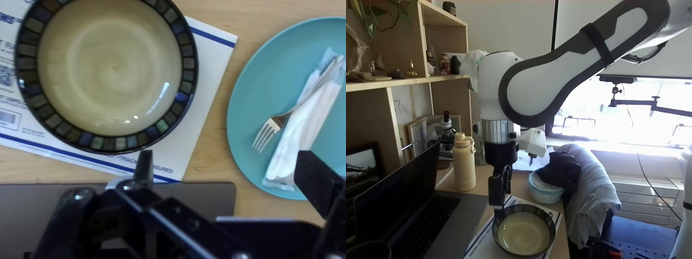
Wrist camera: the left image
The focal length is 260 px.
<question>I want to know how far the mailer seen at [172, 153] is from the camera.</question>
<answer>approximately 15.2 inches</answer>
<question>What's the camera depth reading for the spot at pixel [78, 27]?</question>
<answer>approximately 12.5 inches</answer>
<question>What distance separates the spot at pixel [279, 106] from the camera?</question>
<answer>approximately 15.0 inches</answer>
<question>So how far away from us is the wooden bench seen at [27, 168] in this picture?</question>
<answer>approximately 14.8 inches</answer>
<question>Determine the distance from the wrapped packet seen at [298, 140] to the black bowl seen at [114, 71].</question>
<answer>approximately 10.6 inches</answer>
